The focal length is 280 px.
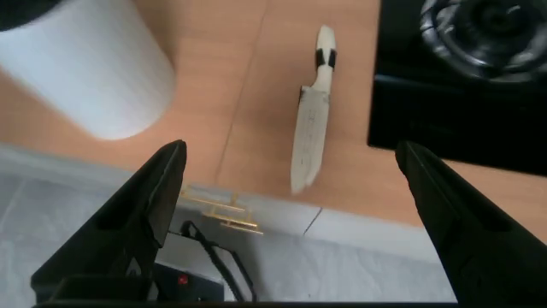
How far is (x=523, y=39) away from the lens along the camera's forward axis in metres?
0.417

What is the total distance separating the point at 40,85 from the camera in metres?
0.298

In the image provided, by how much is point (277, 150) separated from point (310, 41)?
0.194 m

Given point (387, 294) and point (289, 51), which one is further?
point (387, 294)

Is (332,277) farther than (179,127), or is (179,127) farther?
(332,277)

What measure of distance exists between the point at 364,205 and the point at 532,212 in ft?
0.676

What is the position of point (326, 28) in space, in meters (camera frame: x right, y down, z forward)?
(0.085, -0.199, 0.447)

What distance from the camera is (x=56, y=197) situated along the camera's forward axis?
3.972ft

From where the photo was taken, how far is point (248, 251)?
1.078 m

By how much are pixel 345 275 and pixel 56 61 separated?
105.0cm

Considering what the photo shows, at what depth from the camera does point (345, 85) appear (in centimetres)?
41.5

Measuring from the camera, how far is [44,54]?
0.269m

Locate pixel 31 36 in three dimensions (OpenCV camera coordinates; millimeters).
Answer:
(-219, -105, 250)

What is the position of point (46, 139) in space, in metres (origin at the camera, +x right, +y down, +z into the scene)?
(-0.338, -0.021, 0.412)

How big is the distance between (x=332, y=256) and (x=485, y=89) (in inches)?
31.88

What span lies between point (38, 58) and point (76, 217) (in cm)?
115.3

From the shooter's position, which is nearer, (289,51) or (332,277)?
(289,51)

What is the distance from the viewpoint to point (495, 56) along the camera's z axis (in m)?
0.413

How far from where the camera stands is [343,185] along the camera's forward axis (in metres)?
0.366

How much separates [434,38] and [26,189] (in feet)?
5.227

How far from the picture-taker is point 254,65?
437mm
